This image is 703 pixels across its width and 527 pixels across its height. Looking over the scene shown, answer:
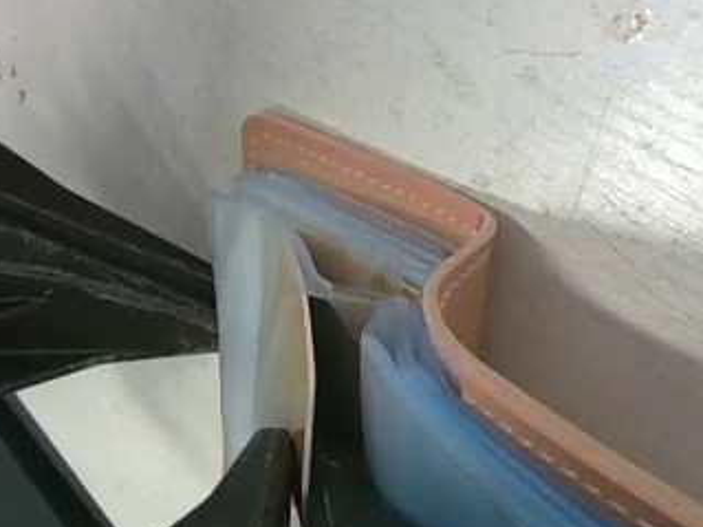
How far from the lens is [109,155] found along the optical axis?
21.6cm

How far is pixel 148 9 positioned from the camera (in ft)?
0.621

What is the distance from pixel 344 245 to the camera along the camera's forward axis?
0.143 meters

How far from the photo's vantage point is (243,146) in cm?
17.1

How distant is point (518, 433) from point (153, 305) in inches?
3.63

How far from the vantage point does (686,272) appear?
110 mm

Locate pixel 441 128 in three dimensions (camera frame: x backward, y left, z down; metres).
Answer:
(-0.135, -0.014, -0.020)

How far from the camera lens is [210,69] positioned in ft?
0.579

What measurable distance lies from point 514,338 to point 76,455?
7.46 inches

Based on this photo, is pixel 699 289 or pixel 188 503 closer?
pixel 699 289

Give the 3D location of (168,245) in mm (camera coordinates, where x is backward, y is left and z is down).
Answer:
(-171, 36, -3)

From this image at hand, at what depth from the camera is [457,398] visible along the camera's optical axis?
0.101 m

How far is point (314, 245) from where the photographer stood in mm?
148

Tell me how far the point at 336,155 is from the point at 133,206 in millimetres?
78

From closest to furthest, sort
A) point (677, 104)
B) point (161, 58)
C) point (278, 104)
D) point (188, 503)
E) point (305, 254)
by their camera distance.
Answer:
point (677, 104), point (305, 254), point (278, 104), point (161, 58), point (188, 503)

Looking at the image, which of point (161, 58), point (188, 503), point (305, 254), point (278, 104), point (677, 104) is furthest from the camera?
point (188, 503)

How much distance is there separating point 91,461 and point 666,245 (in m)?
0.208

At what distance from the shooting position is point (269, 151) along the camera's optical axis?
16.6cm

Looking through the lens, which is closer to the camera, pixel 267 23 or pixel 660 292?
pixel 660 292

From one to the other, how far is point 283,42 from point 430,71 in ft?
0.117

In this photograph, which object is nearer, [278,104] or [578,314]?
[578,314]

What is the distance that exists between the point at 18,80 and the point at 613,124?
0.187 metres

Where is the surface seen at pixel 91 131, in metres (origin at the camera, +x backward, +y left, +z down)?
(-0.220, 0.066, -0.033)
